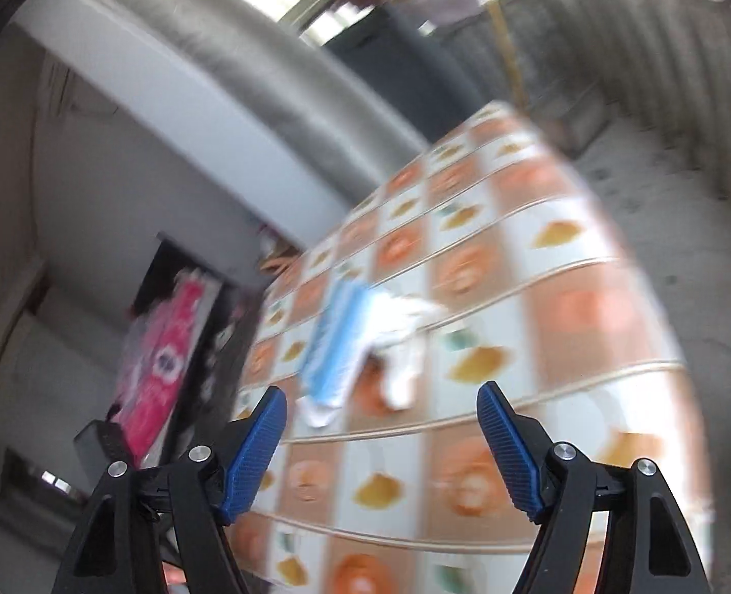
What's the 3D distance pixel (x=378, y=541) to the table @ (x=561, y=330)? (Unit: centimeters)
22.1 centimeters.
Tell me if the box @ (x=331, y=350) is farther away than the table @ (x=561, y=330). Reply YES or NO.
YES.
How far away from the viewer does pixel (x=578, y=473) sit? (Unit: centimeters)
5.7 centimeters.
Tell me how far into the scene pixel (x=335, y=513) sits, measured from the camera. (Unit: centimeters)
24.4 centimeters.
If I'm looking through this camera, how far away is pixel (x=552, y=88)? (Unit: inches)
37.1 inches.
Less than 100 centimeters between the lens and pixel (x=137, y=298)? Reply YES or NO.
NO.
